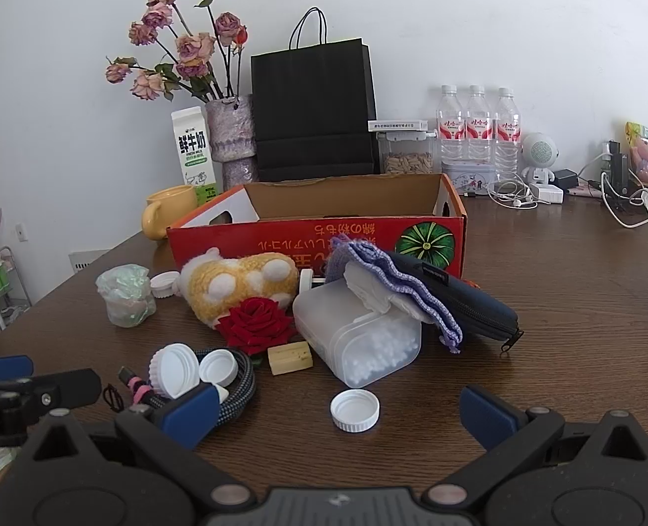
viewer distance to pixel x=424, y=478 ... 166 millimeters.
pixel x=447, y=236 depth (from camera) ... 338 millimeters.
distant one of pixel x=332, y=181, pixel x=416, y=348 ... Pixel x=332, y=181.
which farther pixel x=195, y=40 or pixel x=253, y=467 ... Pixel x=195, y=40.
